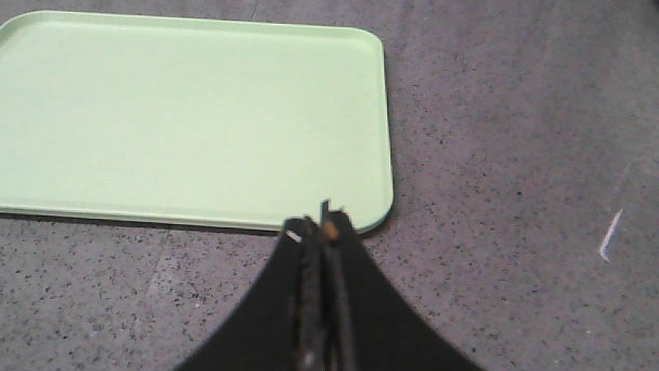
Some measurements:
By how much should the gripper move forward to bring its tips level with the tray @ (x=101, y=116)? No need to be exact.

The gripper's remaining advance to be level with the tray is 12 inches.

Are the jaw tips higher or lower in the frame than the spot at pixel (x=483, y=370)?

In the frame, the jaw tips appear higher than the spot at pixel (x=483, y=370).

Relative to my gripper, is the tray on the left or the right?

With the gripper as reference, the tray sits to the left.

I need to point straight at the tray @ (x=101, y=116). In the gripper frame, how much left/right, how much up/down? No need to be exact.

To center the tray @ (x=101, y=116) on the tool axis, the gripper moves 7 inches to the left and 3 inches down.

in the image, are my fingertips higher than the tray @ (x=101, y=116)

No.

